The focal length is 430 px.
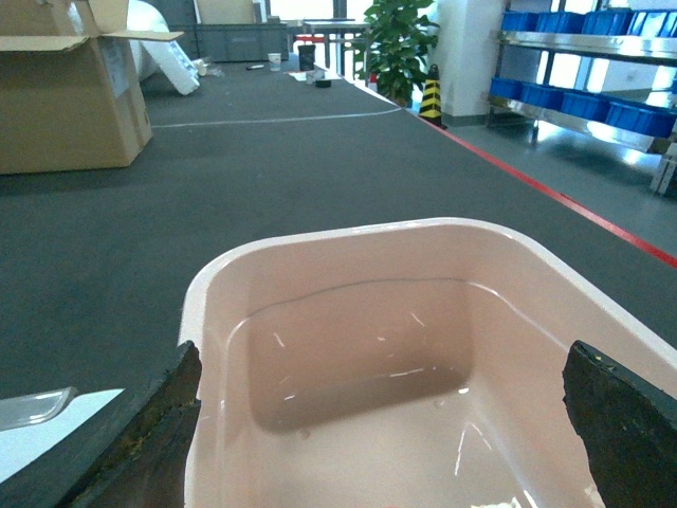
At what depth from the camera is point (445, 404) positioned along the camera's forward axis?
354mm

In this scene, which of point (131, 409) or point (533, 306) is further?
point (533, 306)

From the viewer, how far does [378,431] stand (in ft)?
1.099

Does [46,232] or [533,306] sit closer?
[533,306]

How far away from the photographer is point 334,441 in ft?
1.072

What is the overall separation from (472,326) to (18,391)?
1.338ft

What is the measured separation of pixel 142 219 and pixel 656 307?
0.729 metres

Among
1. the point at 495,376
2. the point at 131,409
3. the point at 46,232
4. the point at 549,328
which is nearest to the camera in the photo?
the point at 131,409

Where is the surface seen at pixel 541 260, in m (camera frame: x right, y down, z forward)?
(0.128, -0.002, 0.278)

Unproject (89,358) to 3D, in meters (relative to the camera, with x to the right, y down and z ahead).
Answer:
(-0.254, 0.093, 0.418)

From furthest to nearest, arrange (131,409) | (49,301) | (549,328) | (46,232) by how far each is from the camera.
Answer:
1. (46,232)
2. (49,301)
3. (549,328)
4. (131,409)

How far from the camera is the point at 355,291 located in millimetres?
322

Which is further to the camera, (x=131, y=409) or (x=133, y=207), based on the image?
(x=133, y=207)

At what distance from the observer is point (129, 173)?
0.871m

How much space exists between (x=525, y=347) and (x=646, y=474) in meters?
0.236

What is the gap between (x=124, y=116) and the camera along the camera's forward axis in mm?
898

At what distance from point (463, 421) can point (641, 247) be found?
449mm

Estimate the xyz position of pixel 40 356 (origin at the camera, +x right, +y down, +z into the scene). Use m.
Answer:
(-0.305, 0.092, 0.421)

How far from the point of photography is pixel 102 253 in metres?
0.595

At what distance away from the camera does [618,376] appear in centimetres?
8.3

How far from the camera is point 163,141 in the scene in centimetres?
107.2

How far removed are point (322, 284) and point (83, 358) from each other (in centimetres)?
27.6

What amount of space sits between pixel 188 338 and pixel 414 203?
59.1cm
